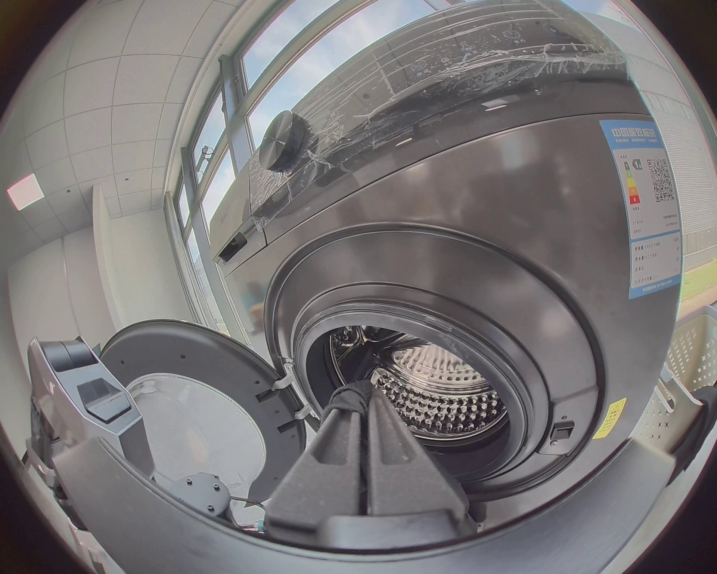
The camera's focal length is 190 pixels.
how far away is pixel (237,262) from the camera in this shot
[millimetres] Somewhere near 284 mm.
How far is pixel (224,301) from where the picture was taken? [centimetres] Close to 224.5 cm.
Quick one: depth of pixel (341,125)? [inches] Maybe 4.7 in.
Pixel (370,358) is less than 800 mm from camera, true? yes
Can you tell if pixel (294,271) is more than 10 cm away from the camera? yes
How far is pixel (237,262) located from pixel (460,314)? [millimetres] Close to 317 mm.
